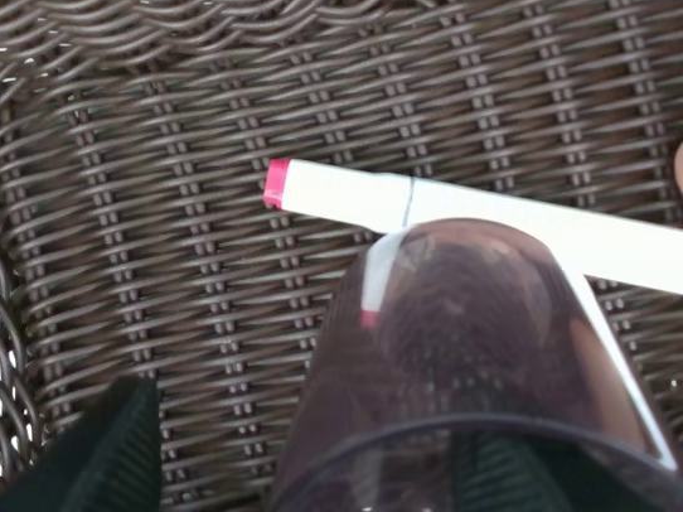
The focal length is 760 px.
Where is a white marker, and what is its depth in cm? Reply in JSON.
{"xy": [611, 247], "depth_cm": 22.0}
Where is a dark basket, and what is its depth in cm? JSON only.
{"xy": [96, 73], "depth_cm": 25.3}
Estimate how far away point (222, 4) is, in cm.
23.8
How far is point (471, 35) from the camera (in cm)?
24.4
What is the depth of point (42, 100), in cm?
25.5
